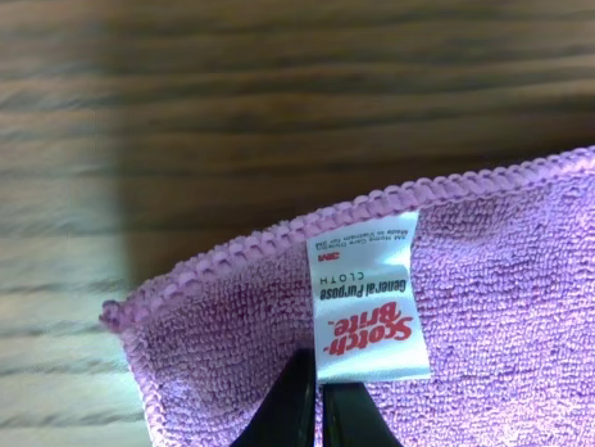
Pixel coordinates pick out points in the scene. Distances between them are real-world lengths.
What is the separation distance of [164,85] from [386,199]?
46 mm

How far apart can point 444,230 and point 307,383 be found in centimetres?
4.1

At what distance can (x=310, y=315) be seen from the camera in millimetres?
87

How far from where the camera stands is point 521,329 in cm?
9.4

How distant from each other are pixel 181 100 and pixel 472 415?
0.099m

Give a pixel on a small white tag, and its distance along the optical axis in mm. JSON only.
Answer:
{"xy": [367, 297], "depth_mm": 87}

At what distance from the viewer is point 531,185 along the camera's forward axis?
82 mm

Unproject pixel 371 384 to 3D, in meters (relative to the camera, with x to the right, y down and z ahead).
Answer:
(0.017, 0.037, 0.095)

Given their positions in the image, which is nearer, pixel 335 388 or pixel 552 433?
pixel 335 388

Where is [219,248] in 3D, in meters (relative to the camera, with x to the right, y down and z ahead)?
(-0.015, 0.005, 0.084)

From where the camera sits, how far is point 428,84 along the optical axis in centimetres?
7.8

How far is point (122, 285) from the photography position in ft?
0.289

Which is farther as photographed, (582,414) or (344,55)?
(582,414)

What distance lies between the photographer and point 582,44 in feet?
0.253

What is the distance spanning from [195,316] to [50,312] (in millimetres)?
31

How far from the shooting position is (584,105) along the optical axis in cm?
8.1

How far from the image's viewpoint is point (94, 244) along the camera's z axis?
0.085 m
